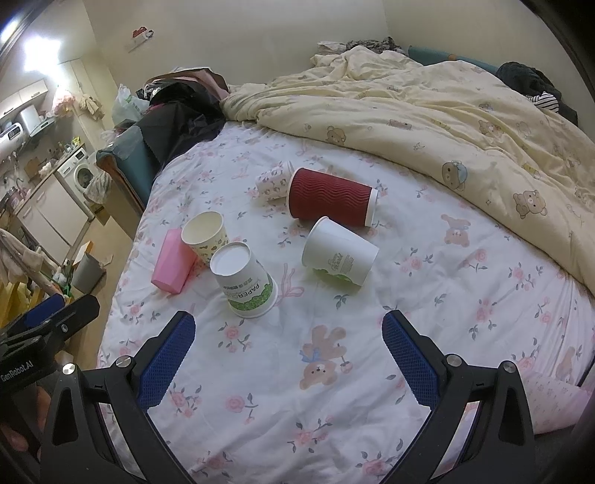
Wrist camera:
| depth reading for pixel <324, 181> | 33.0 cm. |
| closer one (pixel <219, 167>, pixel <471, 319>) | Pixel <471, 319>. |
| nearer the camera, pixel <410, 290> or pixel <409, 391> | Pixel <409, 391>. |
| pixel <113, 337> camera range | 27.8 cm. |
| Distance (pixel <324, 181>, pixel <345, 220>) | 6.7 cm. |
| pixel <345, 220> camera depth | 32.8 cm. |
